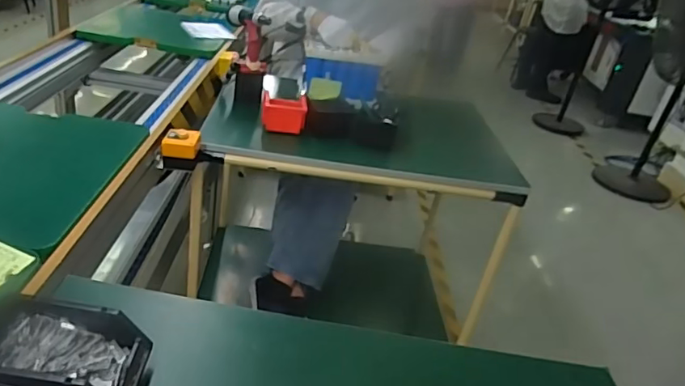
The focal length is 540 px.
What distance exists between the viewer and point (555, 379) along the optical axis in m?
0.733

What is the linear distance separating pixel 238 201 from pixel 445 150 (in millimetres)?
1225

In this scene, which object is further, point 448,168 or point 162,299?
point 448,168

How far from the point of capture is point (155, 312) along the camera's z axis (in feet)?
2.354

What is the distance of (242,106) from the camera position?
149.8cm

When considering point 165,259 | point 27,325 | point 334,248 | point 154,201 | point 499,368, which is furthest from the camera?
point 334,248

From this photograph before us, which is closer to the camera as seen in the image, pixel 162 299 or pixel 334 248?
pixel 162 299

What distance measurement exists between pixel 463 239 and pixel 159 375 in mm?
1446

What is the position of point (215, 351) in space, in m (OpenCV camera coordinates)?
(-0.174, 0.215, 0.706)

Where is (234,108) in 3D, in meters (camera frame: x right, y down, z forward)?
(-0.312, -0.241, 1.498)

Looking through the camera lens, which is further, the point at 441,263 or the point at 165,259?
the point at 441,263

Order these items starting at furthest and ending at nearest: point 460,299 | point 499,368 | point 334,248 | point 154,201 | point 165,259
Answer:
point 460,299 → point 334,248 → point 154,201 → point 165,259 → point 499,368

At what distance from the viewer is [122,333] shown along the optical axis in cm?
62.8

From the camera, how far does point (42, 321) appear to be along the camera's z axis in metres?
0.599

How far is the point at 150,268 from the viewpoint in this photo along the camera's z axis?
128.5cm

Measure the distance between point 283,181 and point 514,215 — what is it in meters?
0.728

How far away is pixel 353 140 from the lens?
56.17 inches

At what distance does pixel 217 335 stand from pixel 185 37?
58.89 inches

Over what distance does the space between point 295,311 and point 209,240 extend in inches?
20.49

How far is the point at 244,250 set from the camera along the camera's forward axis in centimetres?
194.2

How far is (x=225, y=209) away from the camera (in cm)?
194.2

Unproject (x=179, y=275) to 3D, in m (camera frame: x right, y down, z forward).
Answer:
(-0.456, 0.230, 1.444)

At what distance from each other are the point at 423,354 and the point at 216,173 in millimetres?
1322
